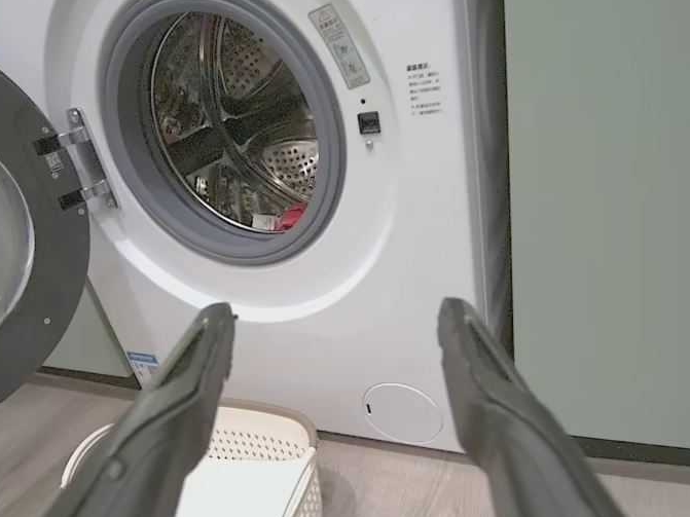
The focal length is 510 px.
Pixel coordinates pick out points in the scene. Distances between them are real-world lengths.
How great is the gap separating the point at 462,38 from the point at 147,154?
18.17 inches

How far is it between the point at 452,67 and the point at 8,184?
1.717 ft

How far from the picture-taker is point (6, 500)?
2.704 ft

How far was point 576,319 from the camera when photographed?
0.551 metres

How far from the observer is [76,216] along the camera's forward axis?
673mm

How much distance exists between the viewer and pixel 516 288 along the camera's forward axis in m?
0.555

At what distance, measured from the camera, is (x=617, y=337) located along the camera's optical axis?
1.791 feet

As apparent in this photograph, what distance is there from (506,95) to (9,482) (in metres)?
0.996

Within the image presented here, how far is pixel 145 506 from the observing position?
6.6 cm

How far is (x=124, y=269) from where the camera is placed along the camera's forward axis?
76.1cm

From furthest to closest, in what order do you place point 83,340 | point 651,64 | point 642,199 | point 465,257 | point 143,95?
point 83,340 → point 143,95 → point 465,257 → point 642,199 → point 651,64

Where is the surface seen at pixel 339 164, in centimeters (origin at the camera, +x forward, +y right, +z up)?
(56.7, -0.5, 10.6)

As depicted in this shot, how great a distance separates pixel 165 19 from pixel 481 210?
1.377 feet

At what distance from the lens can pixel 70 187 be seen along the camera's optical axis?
661 mm

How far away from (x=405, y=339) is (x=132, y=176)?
0.429 meters

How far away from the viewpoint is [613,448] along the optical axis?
2.121 feet

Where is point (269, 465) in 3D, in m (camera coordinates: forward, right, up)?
(0.700, -0.102, -0.284)

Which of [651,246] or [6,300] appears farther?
[6,300]

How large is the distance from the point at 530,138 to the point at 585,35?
0.098m

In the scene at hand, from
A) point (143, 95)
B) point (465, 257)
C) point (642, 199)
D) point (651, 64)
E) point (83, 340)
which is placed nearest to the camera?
point (651, 64)

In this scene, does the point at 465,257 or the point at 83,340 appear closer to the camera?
the point at 465,257

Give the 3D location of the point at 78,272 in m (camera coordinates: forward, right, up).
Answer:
(0.688, -0.369, -0.021)
